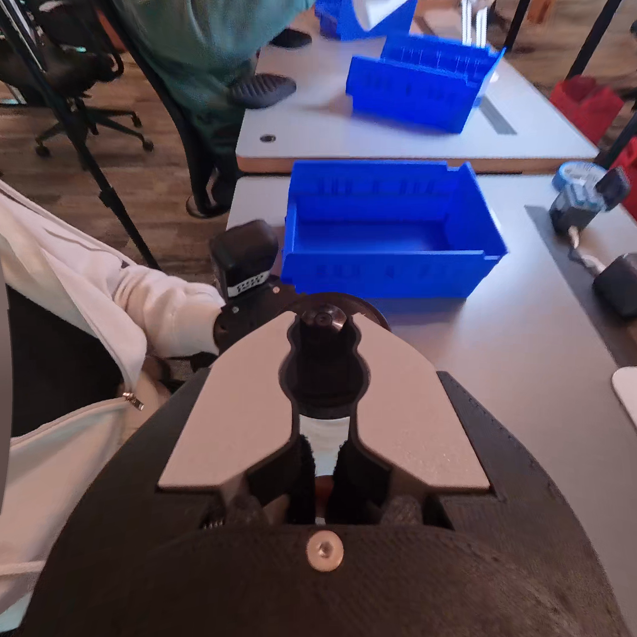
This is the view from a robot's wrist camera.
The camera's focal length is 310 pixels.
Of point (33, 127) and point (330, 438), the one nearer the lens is point (330, 438).
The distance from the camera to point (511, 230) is 57.0 centimeters.
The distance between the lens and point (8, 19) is 57.0 centimeters.
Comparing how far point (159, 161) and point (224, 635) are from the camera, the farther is point (159, 161).
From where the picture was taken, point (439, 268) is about 41.2 centimeters away.
